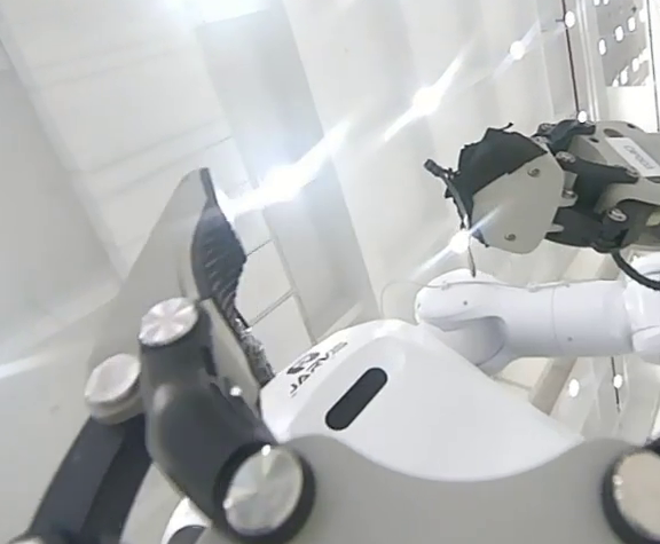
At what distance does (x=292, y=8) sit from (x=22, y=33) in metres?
2.03

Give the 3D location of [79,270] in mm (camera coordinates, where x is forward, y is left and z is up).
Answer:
(4823, 1876, 115)

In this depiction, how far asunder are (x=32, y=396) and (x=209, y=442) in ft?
17.29

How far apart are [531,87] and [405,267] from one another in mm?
3136

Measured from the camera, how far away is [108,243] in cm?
461.9

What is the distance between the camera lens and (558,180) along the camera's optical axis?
0.22m

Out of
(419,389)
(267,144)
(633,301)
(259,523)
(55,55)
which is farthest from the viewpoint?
(267,144)

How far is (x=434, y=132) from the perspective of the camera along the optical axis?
19.156 feet

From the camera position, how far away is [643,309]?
545mm

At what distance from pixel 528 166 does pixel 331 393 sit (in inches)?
13.42

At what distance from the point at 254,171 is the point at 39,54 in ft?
6.08

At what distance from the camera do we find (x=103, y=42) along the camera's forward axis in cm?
407.1

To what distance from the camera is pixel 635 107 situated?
6949 mm

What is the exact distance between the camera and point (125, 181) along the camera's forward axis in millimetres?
4509

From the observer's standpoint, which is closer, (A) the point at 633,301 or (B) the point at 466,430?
(B) the point at 466,430

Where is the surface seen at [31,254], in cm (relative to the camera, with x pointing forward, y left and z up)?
(460.7, 211.6, 23.8)

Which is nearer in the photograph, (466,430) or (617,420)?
(466,430)

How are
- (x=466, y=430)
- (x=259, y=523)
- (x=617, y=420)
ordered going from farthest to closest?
(x=617, y=420), (x=466, y=430), (x=259, y=523)

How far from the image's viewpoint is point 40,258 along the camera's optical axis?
15.241 feet

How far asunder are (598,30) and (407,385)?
8.18m

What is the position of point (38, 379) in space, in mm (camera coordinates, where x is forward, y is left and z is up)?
(4856, 2037, -660)

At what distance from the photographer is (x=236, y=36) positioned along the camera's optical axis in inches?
184.78

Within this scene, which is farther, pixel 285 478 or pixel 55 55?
pixel 55 55
